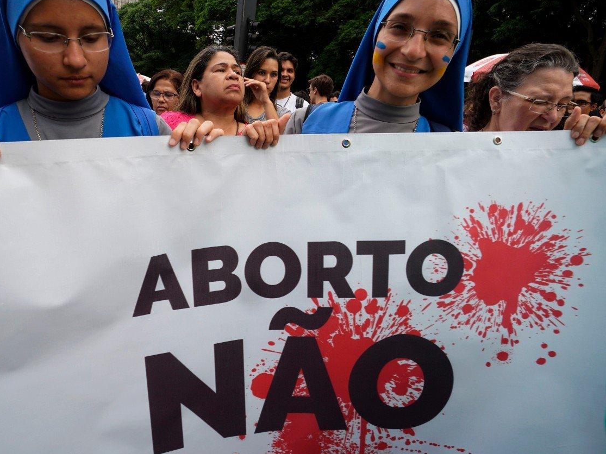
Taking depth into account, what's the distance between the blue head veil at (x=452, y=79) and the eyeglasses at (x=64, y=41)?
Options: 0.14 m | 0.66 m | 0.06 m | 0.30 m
0.66 m
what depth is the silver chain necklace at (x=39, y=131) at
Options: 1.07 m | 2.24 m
1.07 m
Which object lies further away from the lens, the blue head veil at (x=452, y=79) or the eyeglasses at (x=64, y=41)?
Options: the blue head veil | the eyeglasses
the blue head veil
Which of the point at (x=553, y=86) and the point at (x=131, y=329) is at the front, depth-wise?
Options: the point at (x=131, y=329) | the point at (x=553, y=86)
the point at (x=131, y=329)
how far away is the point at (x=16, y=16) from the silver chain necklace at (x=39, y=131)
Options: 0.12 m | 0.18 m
0.18 m
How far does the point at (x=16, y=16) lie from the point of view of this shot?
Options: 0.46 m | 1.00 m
1.00 m
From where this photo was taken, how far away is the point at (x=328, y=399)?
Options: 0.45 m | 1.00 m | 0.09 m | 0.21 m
1.00 m
